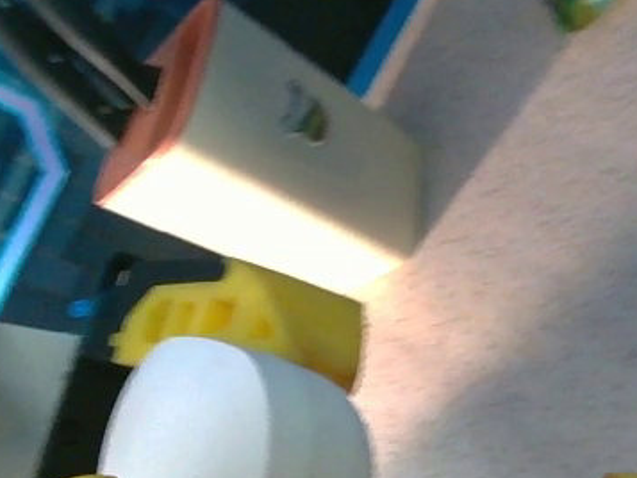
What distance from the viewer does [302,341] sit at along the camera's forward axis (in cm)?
13.3

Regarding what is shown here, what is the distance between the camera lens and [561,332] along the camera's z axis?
38.6cm

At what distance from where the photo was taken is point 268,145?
17.77 inches

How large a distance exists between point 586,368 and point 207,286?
0.907 ft

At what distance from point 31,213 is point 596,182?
493 millimetres

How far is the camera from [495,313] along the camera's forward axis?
43.2cm

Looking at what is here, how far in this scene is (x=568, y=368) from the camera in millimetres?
372

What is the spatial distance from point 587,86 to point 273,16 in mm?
345

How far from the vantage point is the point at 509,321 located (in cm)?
41.9

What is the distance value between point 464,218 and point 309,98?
0.450 feet

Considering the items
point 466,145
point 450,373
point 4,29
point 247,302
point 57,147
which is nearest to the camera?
point 247,302

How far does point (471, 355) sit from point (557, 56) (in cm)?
21.7

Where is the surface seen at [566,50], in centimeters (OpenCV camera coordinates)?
(17.1, -13.0, 47.5)

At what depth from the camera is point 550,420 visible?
1.209 ft

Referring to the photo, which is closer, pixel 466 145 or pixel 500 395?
pixel 500 395

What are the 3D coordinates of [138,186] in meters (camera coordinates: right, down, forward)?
(-0.114, -0.033, 0.452)

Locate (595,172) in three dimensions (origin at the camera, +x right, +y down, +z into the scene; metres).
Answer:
(0.166, -0.040, 0.412)

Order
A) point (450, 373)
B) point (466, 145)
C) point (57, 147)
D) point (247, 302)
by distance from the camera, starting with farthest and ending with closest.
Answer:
point (57, 147) > point (466, 145) > point (450, 373) > point (247, 302)

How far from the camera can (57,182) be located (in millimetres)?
654

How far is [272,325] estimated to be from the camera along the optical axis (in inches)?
5.27

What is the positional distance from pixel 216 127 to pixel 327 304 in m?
0.300

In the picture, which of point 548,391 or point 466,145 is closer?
point 548,391

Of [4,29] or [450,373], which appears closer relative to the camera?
[450,373]
